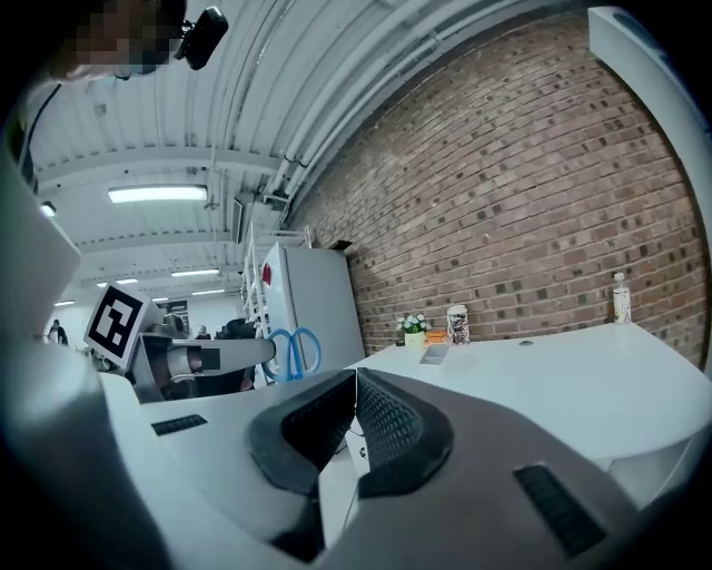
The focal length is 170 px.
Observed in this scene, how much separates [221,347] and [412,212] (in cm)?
103.2

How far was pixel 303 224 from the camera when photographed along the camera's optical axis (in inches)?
79.78

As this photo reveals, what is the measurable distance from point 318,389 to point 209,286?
5057 mm

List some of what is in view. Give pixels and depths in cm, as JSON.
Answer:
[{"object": "container", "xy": [434, 354], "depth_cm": 57.4}]

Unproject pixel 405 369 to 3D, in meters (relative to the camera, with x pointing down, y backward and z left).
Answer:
(0.337, -0.625, -0.199)

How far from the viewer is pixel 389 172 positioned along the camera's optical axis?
989mm

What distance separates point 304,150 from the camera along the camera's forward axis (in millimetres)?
1398

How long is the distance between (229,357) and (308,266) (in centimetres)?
99.5

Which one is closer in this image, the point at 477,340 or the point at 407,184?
the point at 477,340

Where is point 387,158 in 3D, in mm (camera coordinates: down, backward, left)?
(-875, -985, -215)

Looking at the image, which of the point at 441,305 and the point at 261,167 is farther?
the point at 261,167

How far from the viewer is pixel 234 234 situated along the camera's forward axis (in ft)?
8.102

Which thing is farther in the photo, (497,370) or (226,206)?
(226,206)

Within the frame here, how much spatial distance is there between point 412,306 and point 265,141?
2161 millimetres

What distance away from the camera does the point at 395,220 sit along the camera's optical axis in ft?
3.316

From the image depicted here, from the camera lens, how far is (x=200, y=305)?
11.170ft

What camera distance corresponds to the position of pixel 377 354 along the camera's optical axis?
2.948ft

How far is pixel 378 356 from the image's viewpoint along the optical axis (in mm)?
854
